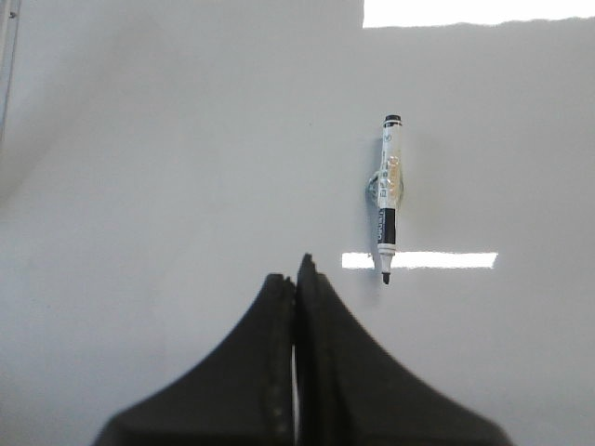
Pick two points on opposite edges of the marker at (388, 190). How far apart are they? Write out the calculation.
Real span ≈ 13.5 cm
Opposite edges: (384, 282), (392, 115)
Span in the image = √((392 - 384)² + (282 - 115)²) = 167 px
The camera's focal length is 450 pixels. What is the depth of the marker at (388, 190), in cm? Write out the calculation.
Depth = focal length × real span / span in the image = 450 × 13.5 / 167 = 36.4 cm
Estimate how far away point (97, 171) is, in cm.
39.0
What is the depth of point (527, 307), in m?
0.360
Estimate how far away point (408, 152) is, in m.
0.390
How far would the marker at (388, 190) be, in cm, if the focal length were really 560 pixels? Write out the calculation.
Depth = focal length × real span / span in the image = 560 × 13.5 / 167 = 45.3 cm
